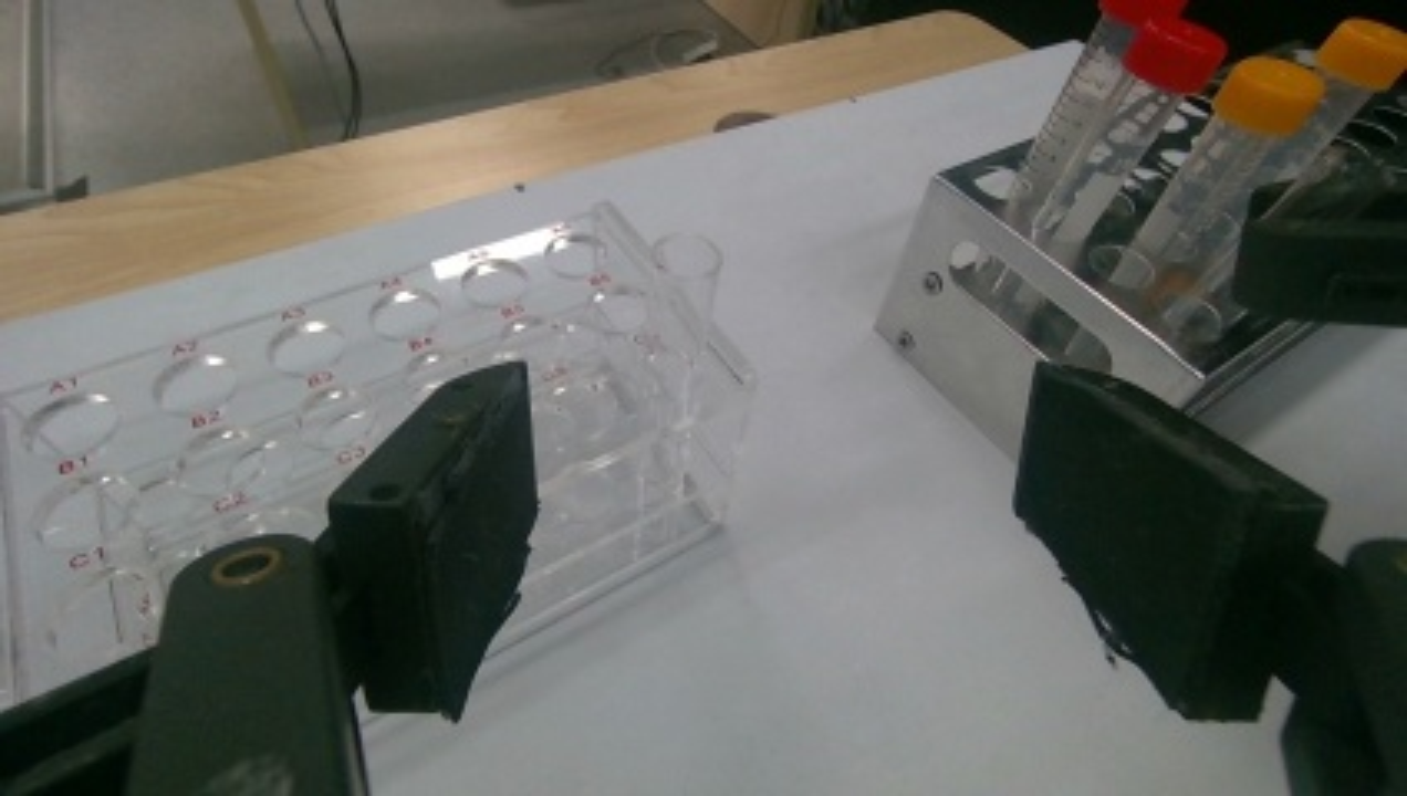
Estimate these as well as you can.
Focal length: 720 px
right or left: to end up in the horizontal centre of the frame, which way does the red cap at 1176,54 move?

Left.

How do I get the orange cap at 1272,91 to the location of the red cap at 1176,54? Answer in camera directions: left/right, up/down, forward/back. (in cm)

Left by 2.4 cm, up by 0.9 cm, back by 0.0 cm.

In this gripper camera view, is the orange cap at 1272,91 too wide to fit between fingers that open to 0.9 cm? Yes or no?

Yes.

